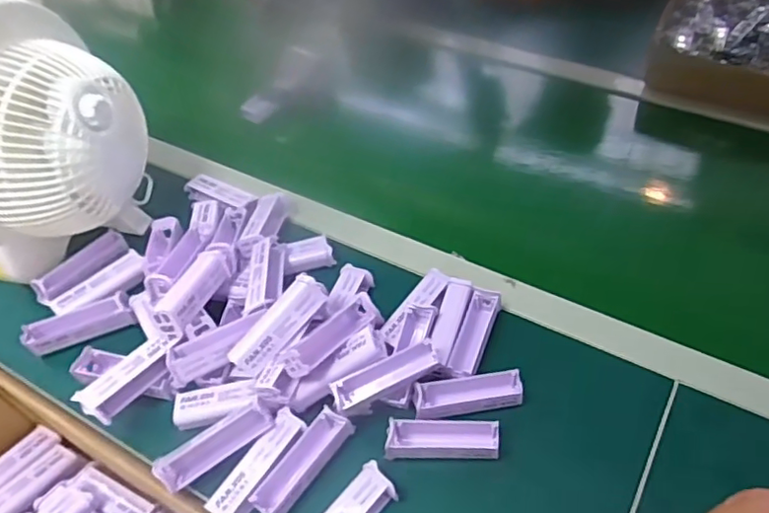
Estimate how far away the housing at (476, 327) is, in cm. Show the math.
Opposite edges: (490, 291), (458, 376)
Actual span ≈ 9.2 cm
Span in the image = sqrt((490 - 458)^2 + (376 - 291)^2) = 91 px
Focal length ≈ 600 px
Depth = focal length * actual span / span in the image = 600 * 9.2 / 91 = 60.7 cm
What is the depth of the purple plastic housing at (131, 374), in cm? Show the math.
Opposite edges: (89, 416), (180, 335)
Actual span ≈ 11.3 cm
Span in the image = sqrt((180 - 89)^2 + (416 - 335)^2) = 122 px
Depth = focal length * actual span / span in the image = 600 * 11.3 / 122 = 55.6 cm
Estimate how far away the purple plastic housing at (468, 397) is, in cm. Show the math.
Opposite edges: (413, 403), (523, 385)
Actual span ≈ 10.3 cm
Span in the image = sqrt((523 - 413)^2 + (403 - 385)^2) = 111 px
Depth = focal length * actual span / span in the image = 600 * 10.3 / 111 = 55.7 cm
